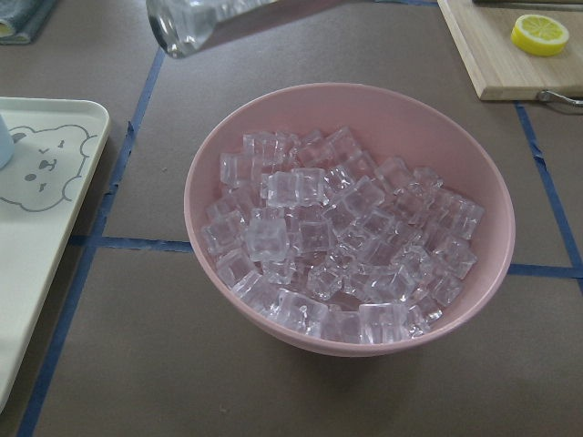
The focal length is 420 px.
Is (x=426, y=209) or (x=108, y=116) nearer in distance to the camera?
(x=426, y=209)

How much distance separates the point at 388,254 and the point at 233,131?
0.139 meters

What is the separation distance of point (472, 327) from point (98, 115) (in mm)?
388

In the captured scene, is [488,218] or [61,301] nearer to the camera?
[488,218]

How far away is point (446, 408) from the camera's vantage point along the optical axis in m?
0.287

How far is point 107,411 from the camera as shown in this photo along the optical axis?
0.278m

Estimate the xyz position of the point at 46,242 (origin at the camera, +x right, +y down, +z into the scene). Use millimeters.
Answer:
(-199, 18, 343)

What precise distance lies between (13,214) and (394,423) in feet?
1.127

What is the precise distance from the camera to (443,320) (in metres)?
0.256

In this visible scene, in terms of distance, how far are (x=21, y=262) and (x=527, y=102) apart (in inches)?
20.21

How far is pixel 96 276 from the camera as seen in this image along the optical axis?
1.086ft

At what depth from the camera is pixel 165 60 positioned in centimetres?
47.9

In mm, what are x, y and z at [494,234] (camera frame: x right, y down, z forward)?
(131, 9, 274)

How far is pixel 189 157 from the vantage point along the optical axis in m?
0.401

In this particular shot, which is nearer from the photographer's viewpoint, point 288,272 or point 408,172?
point 288,272

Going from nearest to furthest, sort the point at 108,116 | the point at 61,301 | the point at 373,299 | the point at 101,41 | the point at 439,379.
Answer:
the point at 373,299 < the point at 439,379 < the point at 61,301 < the point at 108,116 < the point at 101,41

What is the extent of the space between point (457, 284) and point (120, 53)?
43.6 centimetres

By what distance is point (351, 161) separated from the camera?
33.0cm

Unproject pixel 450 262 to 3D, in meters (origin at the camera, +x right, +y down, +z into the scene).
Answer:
(0.105, 0.028, 0.280)

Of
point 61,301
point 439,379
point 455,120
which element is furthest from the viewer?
point 455,120

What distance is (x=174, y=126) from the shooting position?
1.387ft

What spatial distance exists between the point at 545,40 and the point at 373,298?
39.4cm

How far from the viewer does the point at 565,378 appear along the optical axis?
0.300 metres
